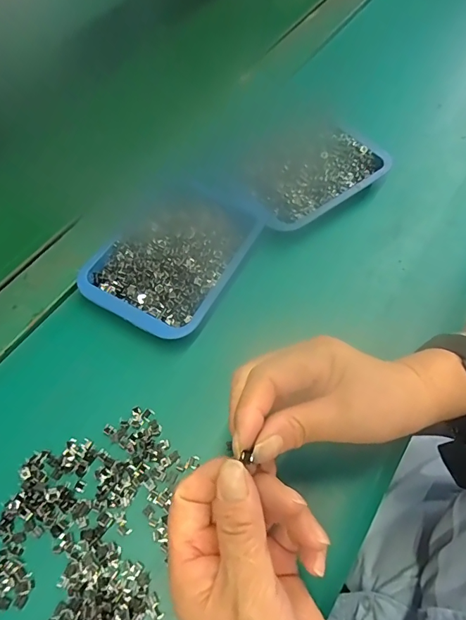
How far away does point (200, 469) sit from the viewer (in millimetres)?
215

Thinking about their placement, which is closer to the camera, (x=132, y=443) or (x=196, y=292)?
(x=132, y=443)

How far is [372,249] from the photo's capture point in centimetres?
39.0

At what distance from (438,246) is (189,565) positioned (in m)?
0.347

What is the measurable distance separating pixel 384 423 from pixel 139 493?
0.174 m

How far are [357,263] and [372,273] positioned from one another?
0.016 meters

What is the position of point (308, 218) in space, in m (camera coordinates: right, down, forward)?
(0.071, -0.086, 0.387)

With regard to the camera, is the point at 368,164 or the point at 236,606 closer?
the point at 236,606

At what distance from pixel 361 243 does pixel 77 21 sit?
92.0cm

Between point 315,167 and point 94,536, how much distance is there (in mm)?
360

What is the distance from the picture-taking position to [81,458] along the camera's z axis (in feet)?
0.973

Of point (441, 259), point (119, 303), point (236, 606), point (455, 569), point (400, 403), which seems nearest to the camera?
point (236, 606)

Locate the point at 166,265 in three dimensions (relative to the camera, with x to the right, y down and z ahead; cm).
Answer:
(-5.7, -3.8, 35.2)

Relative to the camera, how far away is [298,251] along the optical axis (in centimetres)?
37.6

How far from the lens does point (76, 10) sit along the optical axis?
910 millimetres

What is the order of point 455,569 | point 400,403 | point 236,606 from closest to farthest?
point 236,606
point 400,403
point 455,569

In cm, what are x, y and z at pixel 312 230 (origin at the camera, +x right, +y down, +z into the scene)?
(7.6, -7.6, 39.1)

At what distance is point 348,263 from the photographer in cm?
38.0

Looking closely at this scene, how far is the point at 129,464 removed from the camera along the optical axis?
295 mm

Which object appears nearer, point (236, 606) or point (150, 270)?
point (236, 606)

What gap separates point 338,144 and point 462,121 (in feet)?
1.630

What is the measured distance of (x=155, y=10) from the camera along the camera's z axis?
2.986 ft

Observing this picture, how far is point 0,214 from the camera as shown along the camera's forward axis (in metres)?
0.519
